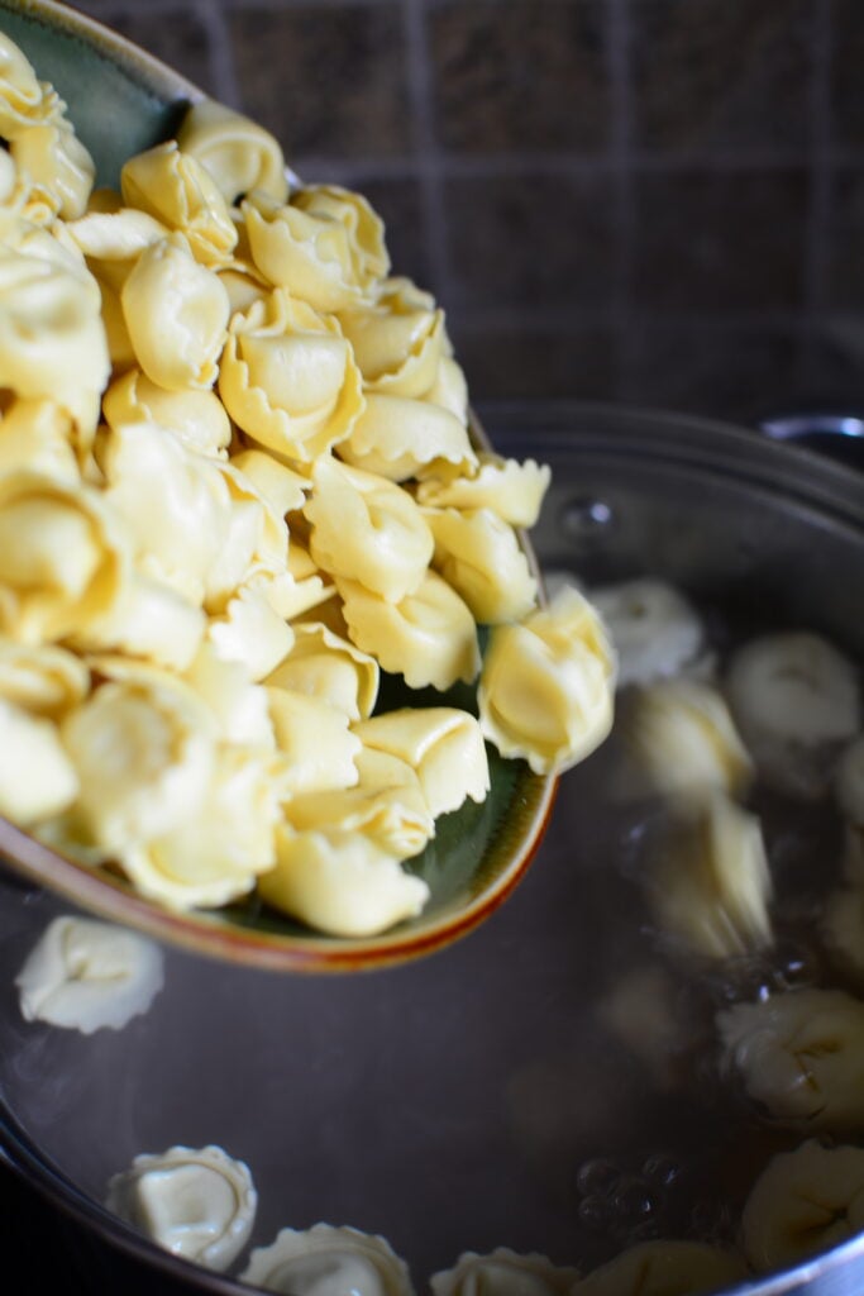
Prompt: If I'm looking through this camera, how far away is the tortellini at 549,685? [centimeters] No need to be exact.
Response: 37 centimeters.

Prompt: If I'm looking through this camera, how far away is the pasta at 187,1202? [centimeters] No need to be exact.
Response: 37 centimeters.

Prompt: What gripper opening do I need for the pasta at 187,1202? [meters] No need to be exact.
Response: 0.03 meters.

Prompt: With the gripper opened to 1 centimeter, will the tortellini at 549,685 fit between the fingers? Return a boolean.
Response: False

